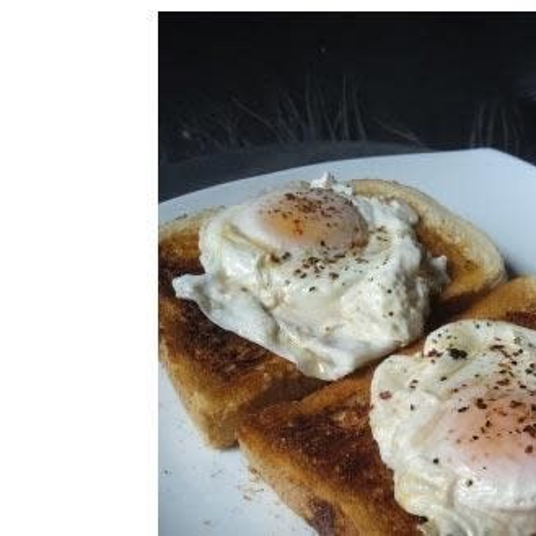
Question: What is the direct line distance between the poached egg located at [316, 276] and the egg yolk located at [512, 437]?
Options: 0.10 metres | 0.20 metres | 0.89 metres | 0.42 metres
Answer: 0.10 metres

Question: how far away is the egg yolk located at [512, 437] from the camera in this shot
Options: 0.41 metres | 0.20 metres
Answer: 0.41 metres

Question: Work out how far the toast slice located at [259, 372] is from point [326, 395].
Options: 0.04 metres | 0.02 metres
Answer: 0.02 metres

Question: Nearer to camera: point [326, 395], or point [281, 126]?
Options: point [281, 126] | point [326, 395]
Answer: point [326, 395]

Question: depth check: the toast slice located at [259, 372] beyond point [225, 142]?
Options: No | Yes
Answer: No

